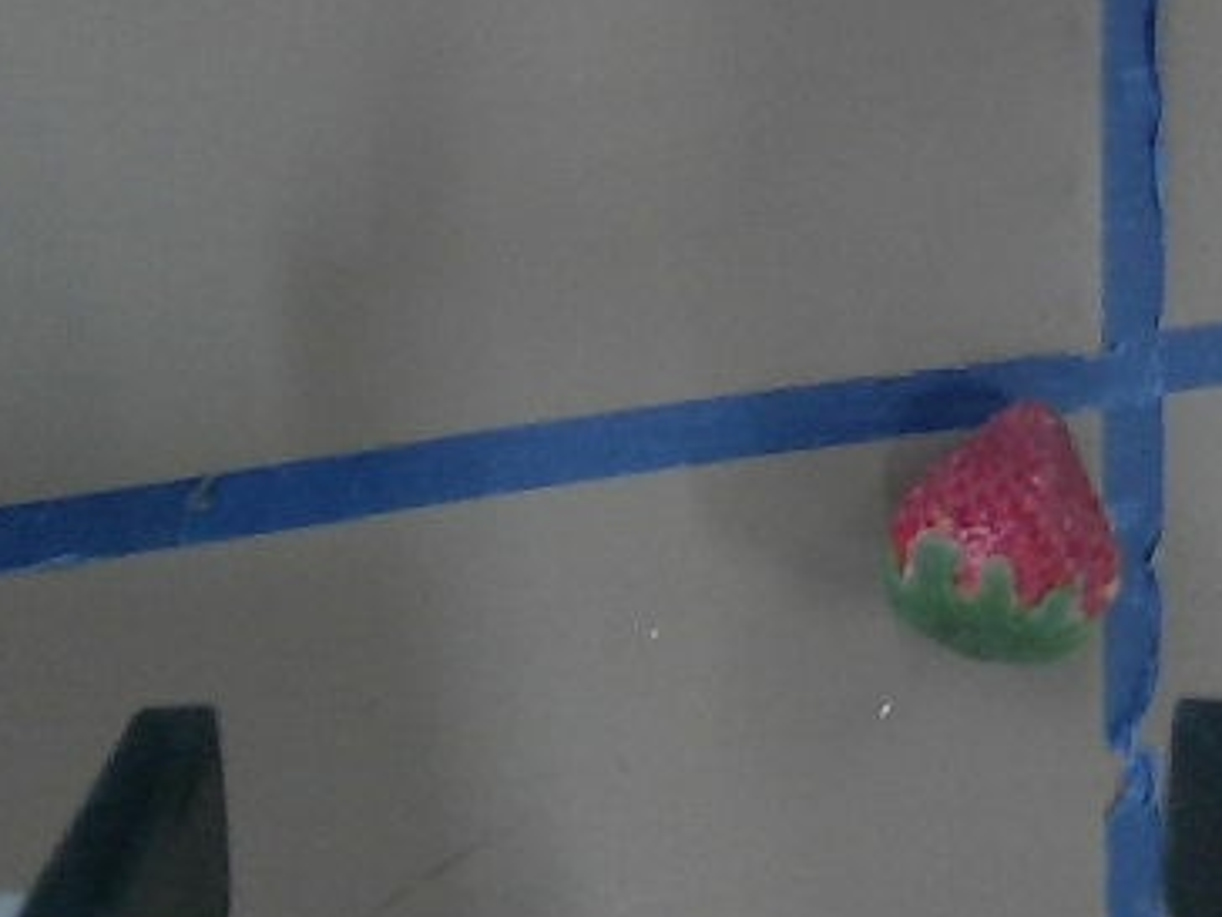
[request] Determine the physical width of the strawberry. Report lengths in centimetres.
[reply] Around 3.1 cm across.
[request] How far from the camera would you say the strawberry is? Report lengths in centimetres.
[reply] Close to 21.0 cm.
